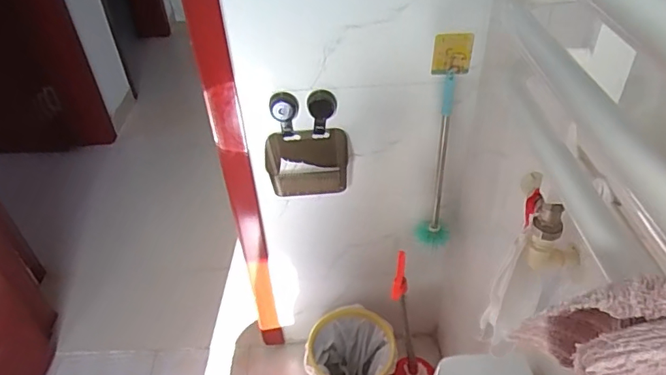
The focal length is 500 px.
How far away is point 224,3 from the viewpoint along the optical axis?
0.911 meters

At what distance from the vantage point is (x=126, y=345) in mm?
1715

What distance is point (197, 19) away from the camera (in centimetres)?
91.3

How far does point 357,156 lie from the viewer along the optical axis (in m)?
1.155

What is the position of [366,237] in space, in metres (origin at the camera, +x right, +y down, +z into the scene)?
(0.091, 0.135, 1.350)

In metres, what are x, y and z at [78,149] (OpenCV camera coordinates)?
(-1.295, -0.194, 2.535)

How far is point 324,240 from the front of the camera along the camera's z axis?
1.347 metres

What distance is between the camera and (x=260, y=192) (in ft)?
3.961

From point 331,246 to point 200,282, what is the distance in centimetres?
70.9

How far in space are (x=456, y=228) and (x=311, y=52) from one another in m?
0.619

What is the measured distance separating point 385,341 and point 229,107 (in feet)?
2.533

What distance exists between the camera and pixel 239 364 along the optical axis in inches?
62.72

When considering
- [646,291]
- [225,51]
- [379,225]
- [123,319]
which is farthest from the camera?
[123,319]

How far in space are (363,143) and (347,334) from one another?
0.614 meters

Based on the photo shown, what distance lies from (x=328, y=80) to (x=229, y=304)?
102.2 cm

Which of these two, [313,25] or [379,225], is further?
[379,225]

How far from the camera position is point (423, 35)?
3.169 feet

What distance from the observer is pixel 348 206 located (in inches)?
50.04

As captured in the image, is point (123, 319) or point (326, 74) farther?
point (123, 319)

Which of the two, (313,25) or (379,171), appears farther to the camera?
(379,171)

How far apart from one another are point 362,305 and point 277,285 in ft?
0.848

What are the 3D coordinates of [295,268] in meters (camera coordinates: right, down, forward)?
(-0.106, 0.230, 1.410)

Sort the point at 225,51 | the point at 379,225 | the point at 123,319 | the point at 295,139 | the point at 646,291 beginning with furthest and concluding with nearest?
1. the point at 123,319
2. the point at 379,225
3. the point at 295,139
4. the point at 225,51
5. the point at 646,291
